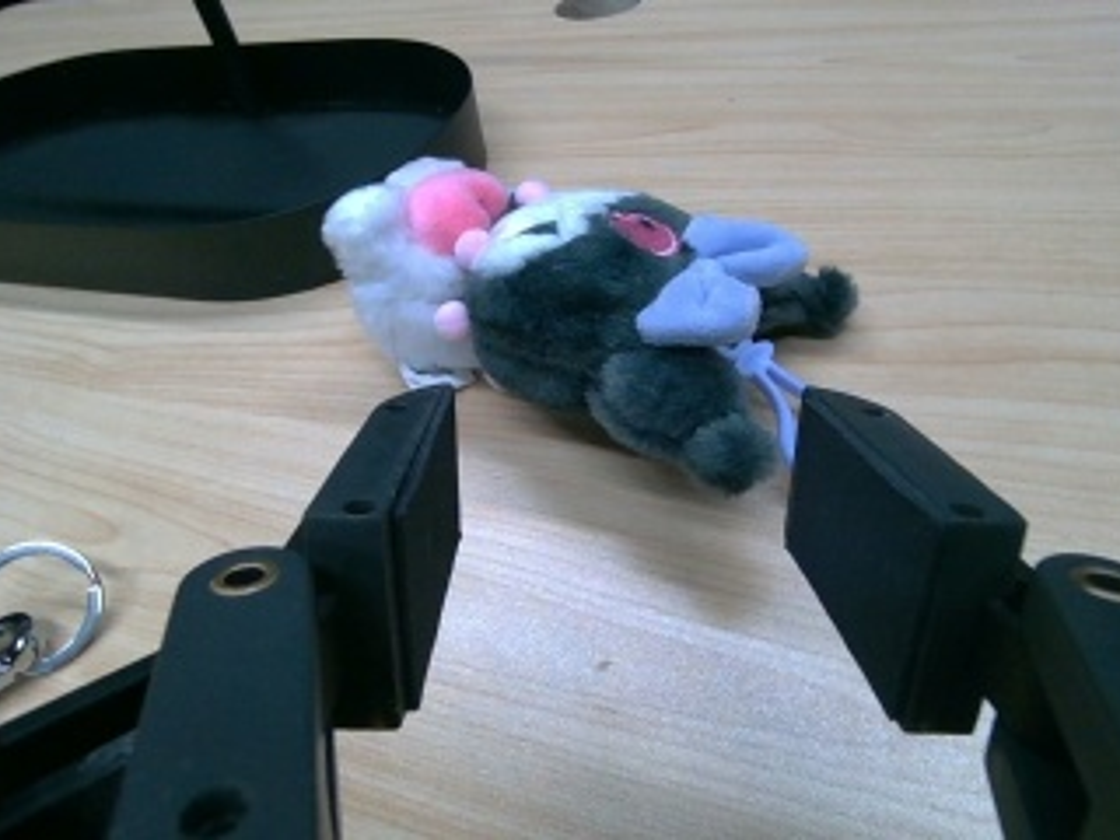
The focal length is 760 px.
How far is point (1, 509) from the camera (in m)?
0.212
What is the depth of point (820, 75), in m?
0.323
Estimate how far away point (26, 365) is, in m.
0.260
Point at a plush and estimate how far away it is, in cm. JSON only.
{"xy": [617, 302], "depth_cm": 15.6}
